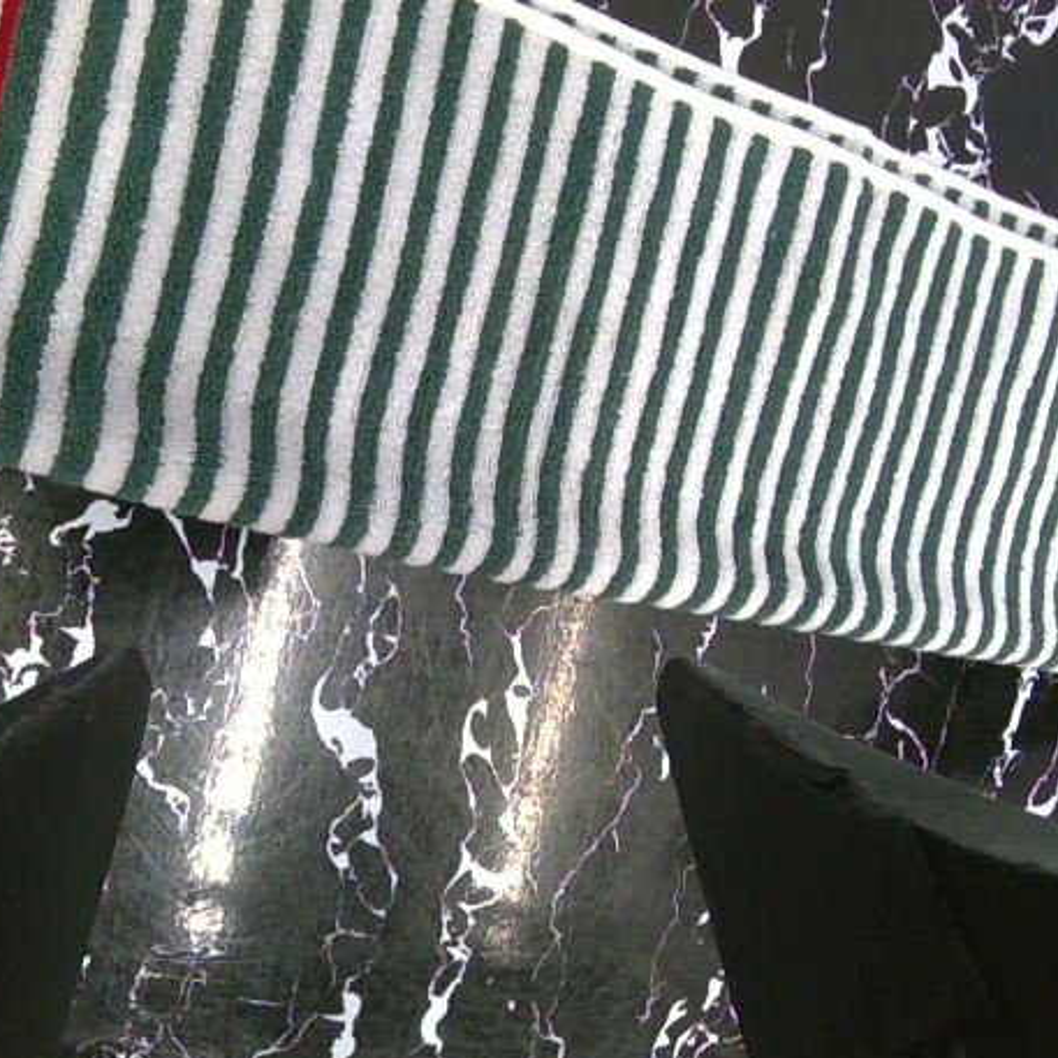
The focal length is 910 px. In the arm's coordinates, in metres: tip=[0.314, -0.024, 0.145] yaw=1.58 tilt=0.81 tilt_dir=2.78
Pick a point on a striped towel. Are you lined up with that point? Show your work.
Striped towel: pixel (489, 288)
Where the gripper would land if lowered straight down: (248, 574)
Gap right in the picture ≈ 0.074 m
Gap up in the picture ≈ 0.088 m
Picture right, in the arm's axes = (cos(yaw), sin(yaw)) = (cos(1.58), sin(1.58)) = (-0.009, 1.000)
Picture up, in the arm's axes = (-sin(yaw), cos(yaw)) = (-1.000, -0.009)
Move = gap right × picture right + gap up × picture up = 0.074 × (-0.009, 1.000) + 0.088 × (-1.000, -0.009) = (-0.089, 0.073) m
Goal = tip + move = (0.314, -0.024) + (-0.089, 0.073) = (0.225, 0.049) m
Distance to move = √((-0.089)² + 0.073²) = 0.115 m
Lined up (within 0.02 m)? 0.115 ≥ 0.02, so no
